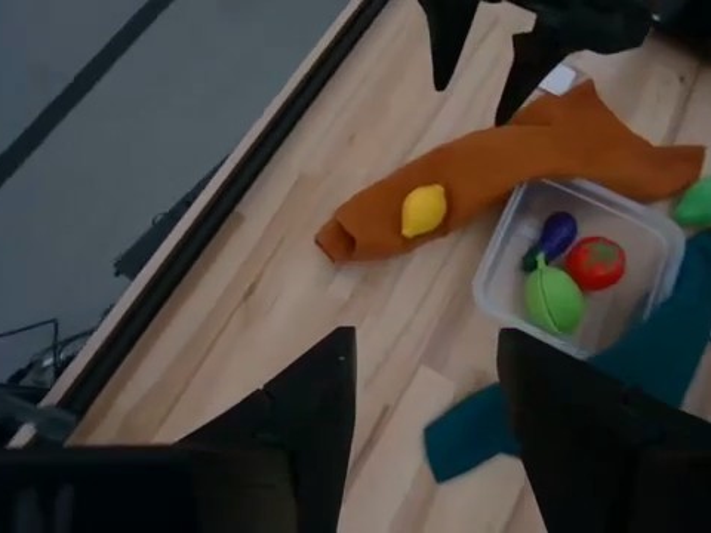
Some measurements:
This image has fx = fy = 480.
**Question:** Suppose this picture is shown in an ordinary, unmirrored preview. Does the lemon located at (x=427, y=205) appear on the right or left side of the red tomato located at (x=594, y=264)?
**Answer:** left

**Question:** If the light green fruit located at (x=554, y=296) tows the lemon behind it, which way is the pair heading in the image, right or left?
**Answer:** right

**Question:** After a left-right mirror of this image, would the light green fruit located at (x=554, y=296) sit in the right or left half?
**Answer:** left

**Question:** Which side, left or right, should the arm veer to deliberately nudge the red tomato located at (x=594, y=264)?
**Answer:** right

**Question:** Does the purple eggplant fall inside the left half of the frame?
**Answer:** no

